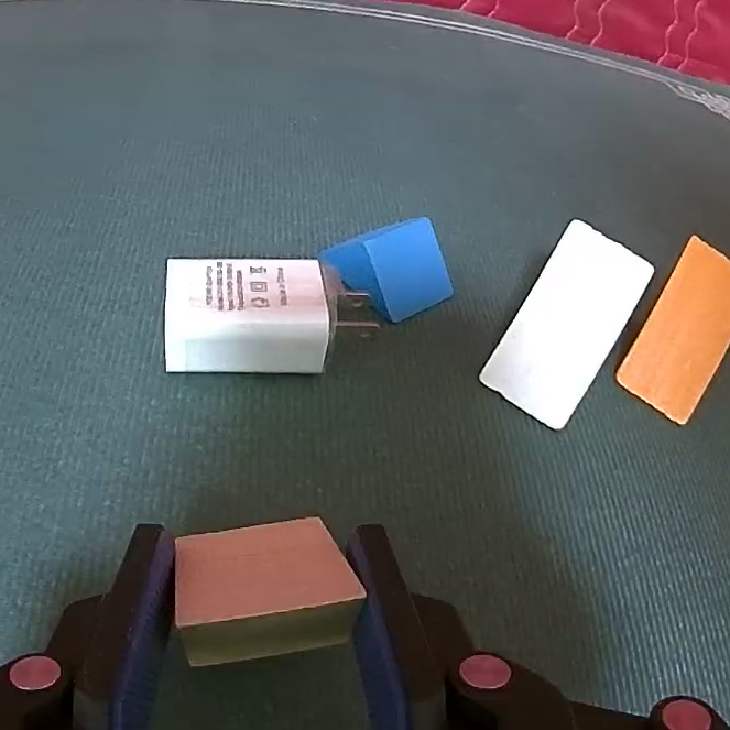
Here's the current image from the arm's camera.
Is a rightward move in the image the correct choice for getting from the small wooden block seen at (x=268, y=589) to the blue block seen at (x=399, y=264)? Answer in JSON.
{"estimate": "yes"}

Drawing a vertical divider line midway between the white charger and the blue block seen at (x=399, y=264), which side of it is the blue block seen at (x=399, y=264) on, left or right? Answer in JSON.
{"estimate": "right"}

Sorting objects by depth in ascending order, with depth measured from the camera, which comes last, the small wooden block seen at (x=268, y=589) or the white charger? Answer in JSON.
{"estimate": "the white charger"}

Assuming the lens faces south, is the white wedge seen at (x=568, y=322) west or east of the orange wedge seen at (x=688, y=327)? Answer in JSON.
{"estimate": "east"}

Which direction, left or right as seen by the camera, moves the orange wedge seen at (x=688, y=327) horizontally farther from the white wedge seen at (x=568, y=322)? Answer in JSON.
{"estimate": "right"}

Which side should I shove the white charger from, left or right, so it slides out of the frame across the more distant side edge? Answer in JSON.
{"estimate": "left"}

